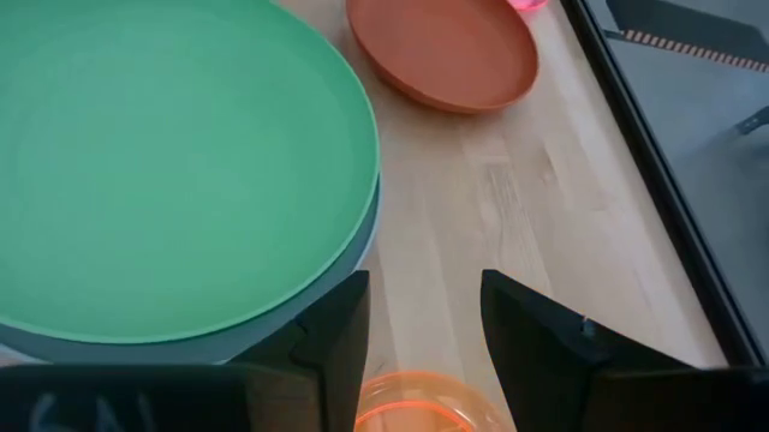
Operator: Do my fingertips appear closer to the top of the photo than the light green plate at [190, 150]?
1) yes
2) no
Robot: 2
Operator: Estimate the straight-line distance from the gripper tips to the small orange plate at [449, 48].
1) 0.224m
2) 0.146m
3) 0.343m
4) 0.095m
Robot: 3
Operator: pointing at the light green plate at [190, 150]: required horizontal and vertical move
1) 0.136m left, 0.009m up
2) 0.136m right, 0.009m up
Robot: 1
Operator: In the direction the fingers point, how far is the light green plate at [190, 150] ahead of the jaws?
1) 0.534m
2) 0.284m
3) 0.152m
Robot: 3
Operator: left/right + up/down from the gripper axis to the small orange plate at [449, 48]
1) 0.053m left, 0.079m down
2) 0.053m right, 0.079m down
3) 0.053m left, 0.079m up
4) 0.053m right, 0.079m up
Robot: 4
